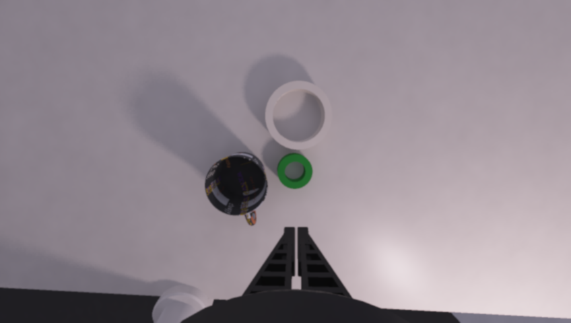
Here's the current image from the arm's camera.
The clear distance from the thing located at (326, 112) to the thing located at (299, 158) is 0.3 inches.
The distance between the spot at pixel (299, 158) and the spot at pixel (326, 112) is 3.1 inches.
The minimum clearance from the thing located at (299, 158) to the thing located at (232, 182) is 0.7 inches.
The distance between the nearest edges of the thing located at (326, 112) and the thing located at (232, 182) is 1.5 inches.
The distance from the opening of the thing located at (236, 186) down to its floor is 2.6 inches.
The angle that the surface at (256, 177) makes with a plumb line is 90 deg.
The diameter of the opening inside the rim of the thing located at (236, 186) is 3.1 inches.
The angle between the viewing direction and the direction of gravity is 11 deg.
